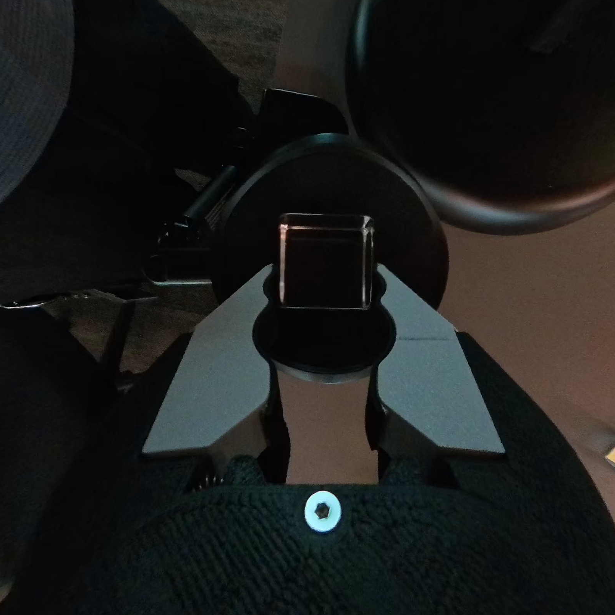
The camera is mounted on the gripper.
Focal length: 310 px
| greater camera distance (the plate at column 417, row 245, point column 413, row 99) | Point column 413, row 99. |
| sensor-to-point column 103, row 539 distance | 54 millimeters. |
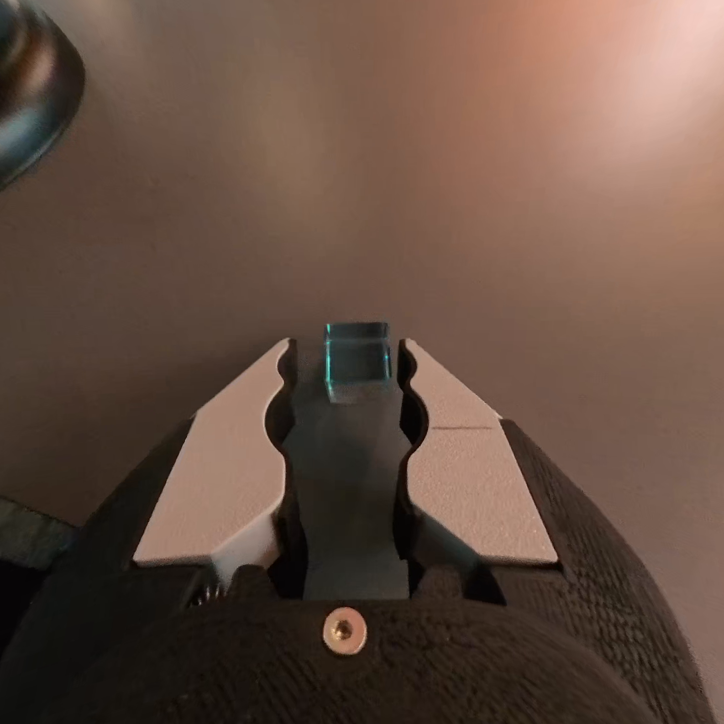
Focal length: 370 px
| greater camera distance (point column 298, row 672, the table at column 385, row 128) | The table at column 385, row 128. |
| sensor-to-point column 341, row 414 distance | 148 millimeters. |
